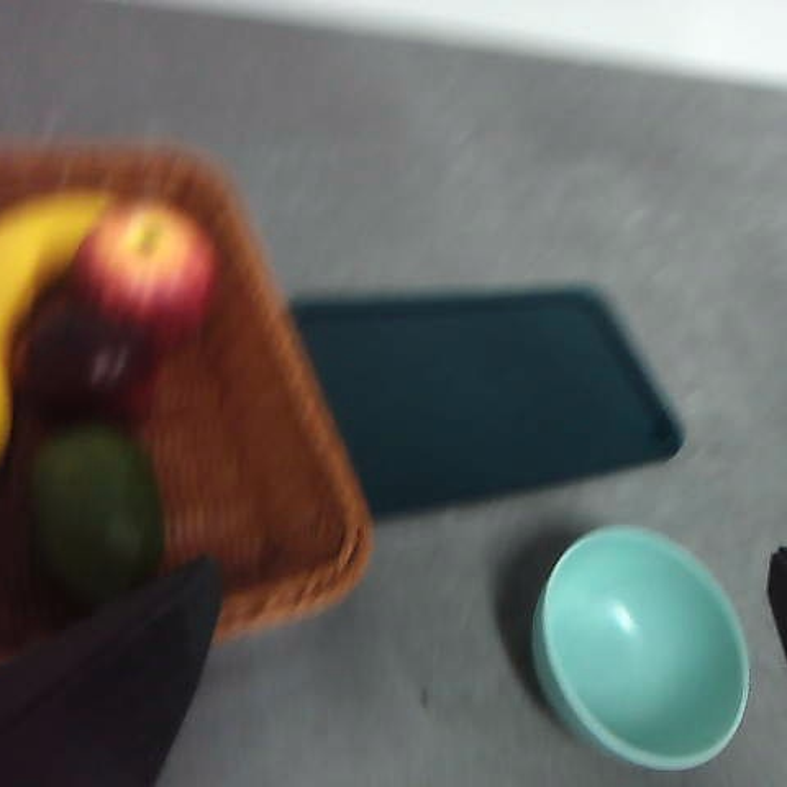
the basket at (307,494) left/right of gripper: left
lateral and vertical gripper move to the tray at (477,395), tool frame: 1.4 centimeters to the left, 10.4 centimeters down
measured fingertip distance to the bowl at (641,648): 33.0 centimeters
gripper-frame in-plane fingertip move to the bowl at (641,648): 8.1 centimeters to the right, 21.2 centimeters down
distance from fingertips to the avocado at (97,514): 24.9 centimeters
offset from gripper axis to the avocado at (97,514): 16.6 centimeters to the left, 8.3 centimeters down
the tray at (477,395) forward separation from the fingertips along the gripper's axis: 36.0 centimeters
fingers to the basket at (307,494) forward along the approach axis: 22.2 centimeters
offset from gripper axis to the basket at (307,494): 9.5 centimeters to the left, 10.4 centimeters down
